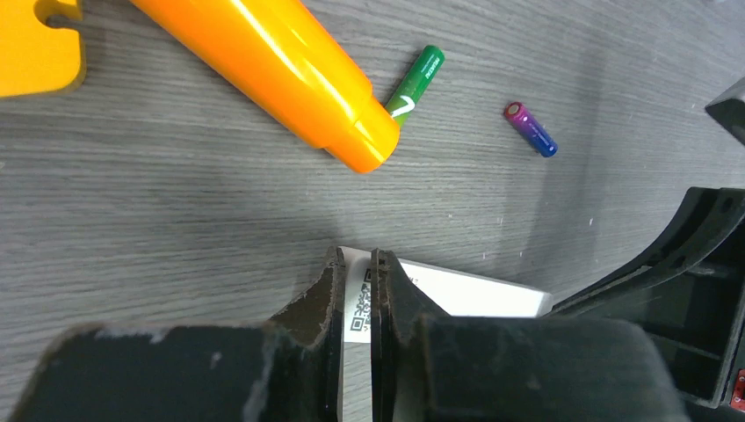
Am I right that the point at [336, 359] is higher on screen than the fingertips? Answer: no
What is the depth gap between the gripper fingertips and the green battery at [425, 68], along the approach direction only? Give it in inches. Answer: 2.6 in
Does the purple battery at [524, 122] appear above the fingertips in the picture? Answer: yes
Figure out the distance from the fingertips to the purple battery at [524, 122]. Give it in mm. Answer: 118 mm
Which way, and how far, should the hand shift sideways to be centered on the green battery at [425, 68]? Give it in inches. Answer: right by 1.0 in
